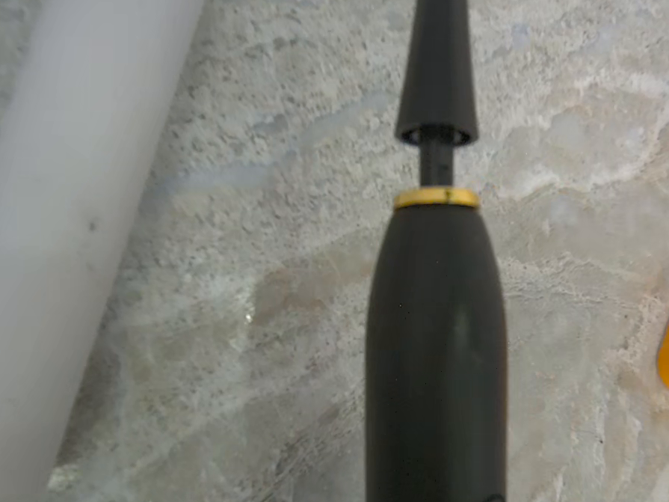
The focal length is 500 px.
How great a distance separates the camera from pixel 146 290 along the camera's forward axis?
12.5cm

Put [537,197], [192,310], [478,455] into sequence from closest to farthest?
[478,455]
[192,310]
[537,197]

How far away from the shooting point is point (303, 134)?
140 millimetres

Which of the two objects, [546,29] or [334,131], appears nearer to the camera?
[334,131]

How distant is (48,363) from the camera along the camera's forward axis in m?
0.102

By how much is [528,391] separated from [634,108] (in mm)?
110

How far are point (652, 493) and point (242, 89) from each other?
0.189 metres

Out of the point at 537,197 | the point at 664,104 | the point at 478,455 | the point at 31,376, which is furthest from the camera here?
the point at 664,104

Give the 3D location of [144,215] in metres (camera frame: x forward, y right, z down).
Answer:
(0.127, -0.041, -0.006)

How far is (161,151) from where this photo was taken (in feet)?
0.425

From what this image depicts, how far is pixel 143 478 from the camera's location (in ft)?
0.391

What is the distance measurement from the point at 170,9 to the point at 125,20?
10mm

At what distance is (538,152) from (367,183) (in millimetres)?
63

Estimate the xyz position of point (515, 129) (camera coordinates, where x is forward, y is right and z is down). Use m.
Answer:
(0.161, 0.060, -0.036)

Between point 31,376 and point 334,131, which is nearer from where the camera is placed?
point 31,376

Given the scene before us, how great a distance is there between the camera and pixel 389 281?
0.077 m

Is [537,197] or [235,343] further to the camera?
[537,197]

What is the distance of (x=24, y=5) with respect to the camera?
0.409 ft

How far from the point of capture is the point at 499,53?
0.534ft

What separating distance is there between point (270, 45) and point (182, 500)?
0.348 ft

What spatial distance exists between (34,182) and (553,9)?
6.23 inches

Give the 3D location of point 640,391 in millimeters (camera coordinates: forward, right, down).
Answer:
(166, 116, 49)

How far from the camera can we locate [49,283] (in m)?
0.102
